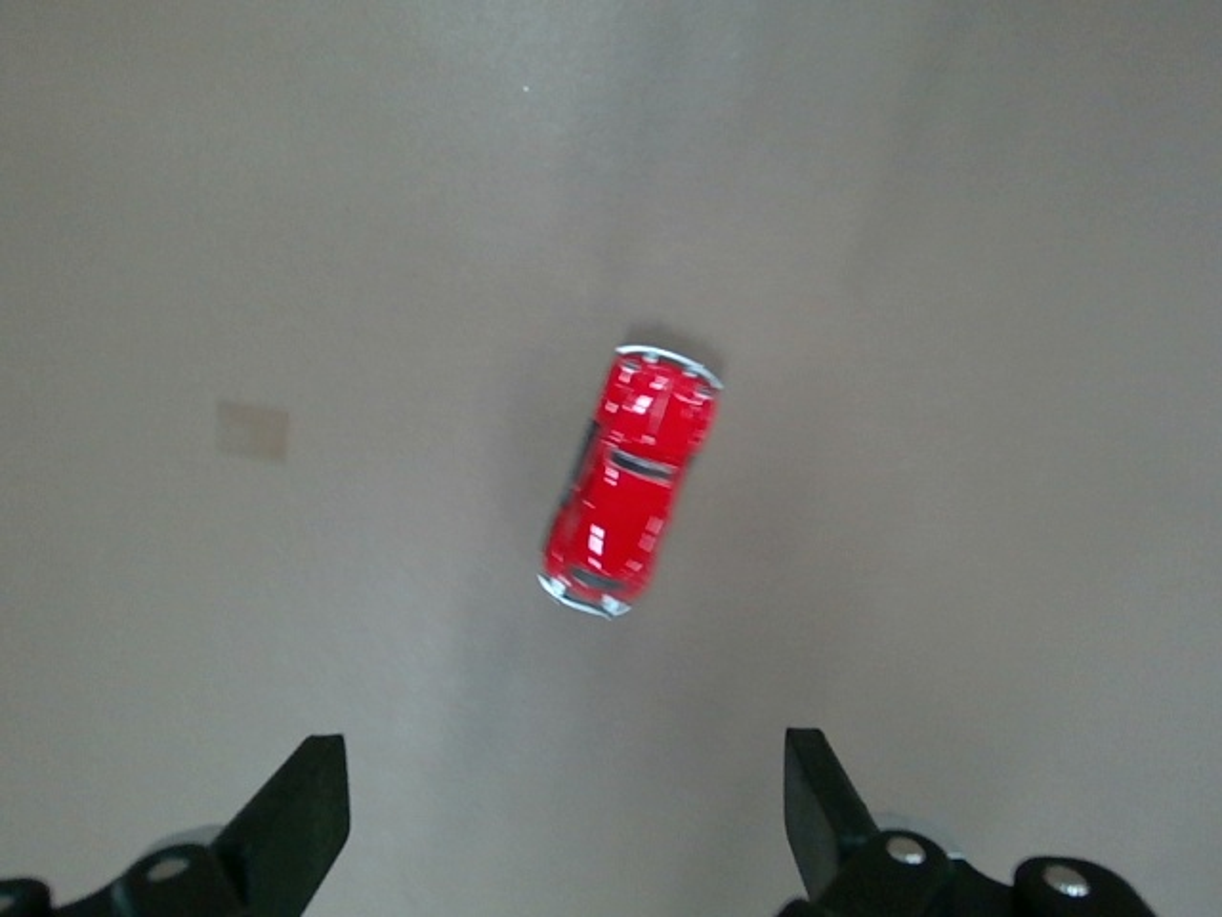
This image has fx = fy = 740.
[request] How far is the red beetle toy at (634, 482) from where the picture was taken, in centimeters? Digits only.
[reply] 28.8
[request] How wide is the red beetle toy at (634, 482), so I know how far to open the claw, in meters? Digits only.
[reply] 0.041
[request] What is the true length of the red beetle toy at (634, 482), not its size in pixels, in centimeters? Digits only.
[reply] 11.1
